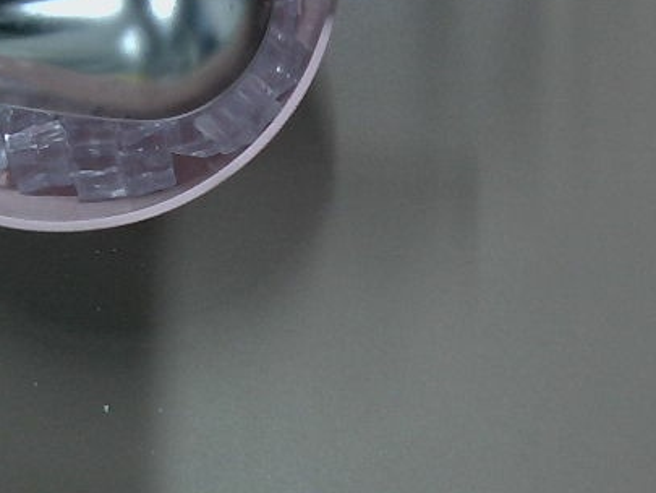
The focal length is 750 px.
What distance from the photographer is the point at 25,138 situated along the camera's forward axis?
0.302 metres

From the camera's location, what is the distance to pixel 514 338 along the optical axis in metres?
0.367

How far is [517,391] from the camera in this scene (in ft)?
1.203

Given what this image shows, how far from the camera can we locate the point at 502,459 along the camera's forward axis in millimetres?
365

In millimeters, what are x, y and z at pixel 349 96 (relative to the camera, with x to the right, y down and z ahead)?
(10, -73, 365)

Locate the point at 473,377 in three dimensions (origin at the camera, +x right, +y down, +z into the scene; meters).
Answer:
(0.071, 0.064, 0.366)

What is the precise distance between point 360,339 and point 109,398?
0.123 meters

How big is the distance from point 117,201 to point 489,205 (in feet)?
0.579

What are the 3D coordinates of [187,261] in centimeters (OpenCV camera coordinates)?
(-6.8, 0.7, 35.9)

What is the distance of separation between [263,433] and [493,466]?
11.3cm

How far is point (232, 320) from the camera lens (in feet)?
1.180

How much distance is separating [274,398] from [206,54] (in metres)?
0.172

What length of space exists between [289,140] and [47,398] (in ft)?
0.552

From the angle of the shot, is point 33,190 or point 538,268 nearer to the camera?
point 33,190

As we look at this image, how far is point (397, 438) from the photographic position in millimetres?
363

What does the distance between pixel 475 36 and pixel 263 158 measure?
12.0 cm

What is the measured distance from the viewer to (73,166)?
30.8 centimetres

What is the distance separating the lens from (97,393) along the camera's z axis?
0.355m

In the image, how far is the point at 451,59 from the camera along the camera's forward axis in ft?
1.210
